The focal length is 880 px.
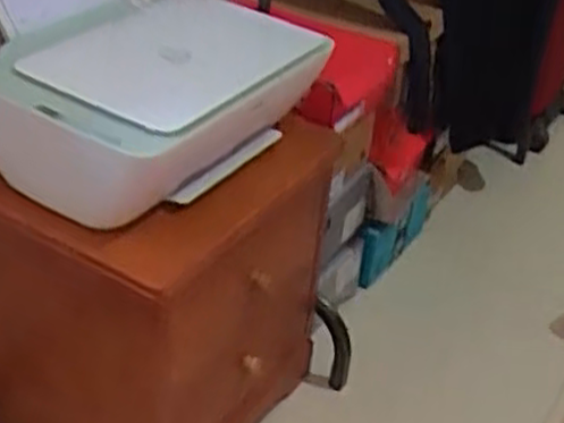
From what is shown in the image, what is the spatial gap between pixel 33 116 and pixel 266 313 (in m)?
0.467

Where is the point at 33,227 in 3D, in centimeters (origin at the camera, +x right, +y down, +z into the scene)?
(-30.4, 1.9, 109.4)

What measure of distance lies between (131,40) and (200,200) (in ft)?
0.839

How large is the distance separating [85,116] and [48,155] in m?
0.071

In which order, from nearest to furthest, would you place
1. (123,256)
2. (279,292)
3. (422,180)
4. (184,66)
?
(123,256)
(184,66)
(279,292)
(422,180)

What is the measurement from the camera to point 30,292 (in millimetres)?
1127

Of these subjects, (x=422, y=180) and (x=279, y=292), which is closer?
(x=279, y=292)

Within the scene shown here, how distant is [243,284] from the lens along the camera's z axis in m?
1.193

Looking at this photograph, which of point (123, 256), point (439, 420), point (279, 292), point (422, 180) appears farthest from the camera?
point (422, 180)

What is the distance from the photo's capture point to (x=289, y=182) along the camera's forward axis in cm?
111.2

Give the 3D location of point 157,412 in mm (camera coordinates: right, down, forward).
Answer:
(-160, 258, 1140)

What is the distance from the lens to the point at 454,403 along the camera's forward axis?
156.0 cm

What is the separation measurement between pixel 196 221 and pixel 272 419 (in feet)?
1.735

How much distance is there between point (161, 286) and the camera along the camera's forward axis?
103.0cm

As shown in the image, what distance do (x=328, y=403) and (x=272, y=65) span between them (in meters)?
0.652

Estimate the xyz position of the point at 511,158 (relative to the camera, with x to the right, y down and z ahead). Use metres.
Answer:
(0.572, -0.133, 2.166)

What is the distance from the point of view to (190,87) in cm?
111.9

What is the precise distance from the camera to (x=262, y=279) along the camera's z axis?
1.240m

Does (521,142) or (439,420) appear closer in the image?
(439,420)

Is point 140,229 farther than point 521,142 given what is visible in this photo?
No

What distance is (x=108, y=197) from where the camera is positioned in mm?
1010

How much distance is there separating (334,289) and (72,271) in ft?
2.316

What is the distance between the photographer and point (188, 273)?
105.5cm
